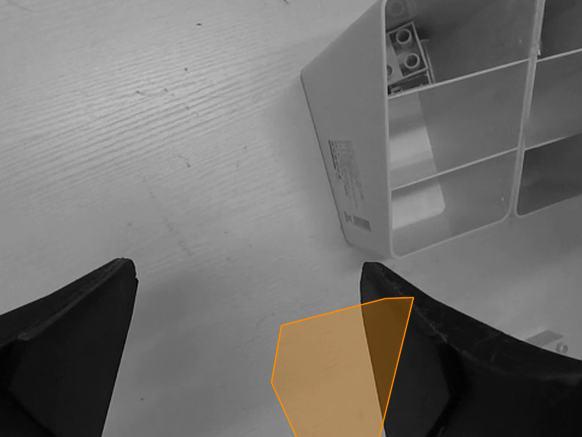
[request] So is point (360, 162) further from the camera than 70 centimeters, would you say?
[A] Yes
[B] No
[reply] B
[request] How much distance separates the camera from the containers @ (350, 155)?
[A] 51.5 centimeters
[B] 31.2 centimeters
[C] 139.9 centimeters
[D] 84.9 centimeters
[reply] B
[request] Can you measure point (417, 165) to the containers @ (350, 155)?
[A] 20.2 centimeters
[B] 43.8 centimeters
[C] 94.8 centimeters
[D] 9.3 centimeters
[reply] D
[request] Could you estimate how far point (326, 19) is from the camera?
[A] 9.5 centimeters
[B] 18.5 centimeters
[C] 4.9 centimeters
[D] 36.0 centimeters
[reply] D
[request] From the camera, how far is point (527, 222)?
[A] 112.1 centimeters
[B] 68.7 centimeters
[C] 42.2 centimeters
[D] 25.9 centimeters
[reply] C
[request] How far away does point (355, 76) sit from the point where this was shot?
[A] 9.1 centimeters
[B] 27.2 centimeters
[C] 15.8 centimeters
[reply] B
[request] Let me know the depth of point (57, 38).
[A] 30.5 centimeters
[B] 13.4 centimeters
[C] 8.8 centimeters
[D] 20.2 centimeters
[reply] A
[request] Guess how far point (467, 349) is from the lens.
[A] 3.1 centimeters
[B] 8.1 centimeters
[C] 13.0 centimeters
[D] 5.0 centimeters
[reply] B
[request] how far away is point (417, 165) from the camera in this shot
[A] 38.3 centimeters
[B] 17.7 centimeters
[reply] A
